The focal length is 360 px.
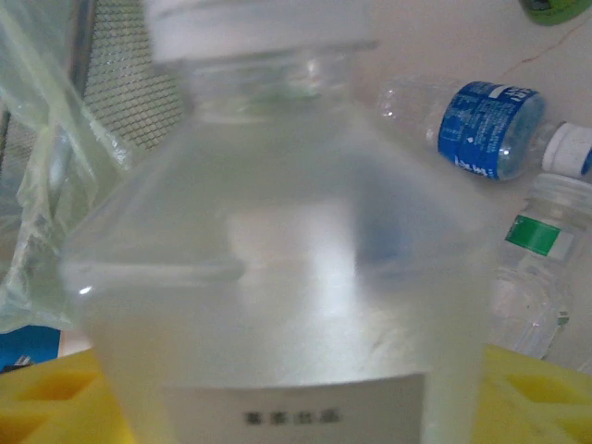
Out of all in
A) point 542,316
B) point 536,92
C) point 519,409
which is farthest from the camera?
point 536,92

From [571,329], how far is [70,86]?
31.6 centimetres

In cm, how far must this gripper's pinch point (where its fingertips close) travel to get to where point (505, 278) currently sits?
18.7

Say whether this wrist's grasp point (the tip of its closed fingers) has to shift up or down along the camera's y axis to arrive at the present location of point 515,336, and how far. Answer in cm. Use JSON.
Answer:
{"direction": "down", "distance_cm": 3.5}

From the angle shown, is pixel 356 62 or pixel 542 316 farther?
pixel 356 62

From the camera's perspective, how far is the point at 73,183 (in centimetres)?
14.5

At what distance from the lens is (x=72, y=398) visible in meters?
0.061

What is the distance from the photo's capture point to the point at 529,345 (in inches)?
8.43

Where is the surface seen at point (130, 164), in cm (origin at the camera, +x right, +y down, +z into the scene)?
(-6.9, -2.5, 15.4)

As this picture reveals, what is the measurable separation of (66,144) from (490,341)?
252 mm

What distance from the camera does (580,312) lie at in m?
0.239

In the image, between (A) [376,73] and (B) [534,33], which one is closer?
(B) [534,33]

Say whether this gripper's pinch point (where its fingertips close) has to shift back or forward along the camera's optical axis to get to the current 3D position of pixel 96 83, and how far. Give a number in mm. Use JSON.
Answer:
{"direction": "forward", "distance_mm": 53}

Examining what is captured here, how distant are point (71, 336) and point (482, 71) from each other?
0.746 meters

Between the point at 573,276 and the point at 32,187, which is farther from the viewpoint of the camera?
the point at 573,276

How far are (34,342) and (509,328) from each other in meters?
0.713

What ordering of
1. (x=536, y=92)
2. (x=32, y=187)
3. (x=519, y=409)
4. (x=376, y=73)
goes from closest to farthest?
(x=519, y=409)
(x=32, y=187)
(x=536, y=92)
(x=376, y=73)

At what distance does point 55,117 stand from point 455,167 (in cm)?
25.2

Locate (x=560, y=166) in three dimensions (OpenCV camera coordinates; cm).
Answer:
(16.5, -3.5, 22.3)

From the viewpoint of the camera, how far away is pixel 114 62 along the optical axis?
0.153 m

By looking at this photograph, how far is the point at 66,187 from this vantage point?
0.145 m

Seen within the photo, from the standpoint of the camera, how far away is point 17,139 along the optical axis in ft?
1.025

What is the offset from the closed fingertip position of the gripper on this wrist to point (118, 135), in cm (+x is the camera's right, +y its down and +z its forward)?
(-7.5, -7.0, 5.7)

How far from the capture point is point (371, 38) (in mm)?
394

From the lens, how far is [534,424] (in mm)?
56

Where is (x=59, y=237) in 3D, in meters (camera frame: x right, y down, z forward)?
(-0.097, 0.006, 0.150)

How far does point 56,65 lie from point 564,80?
12.52 inches
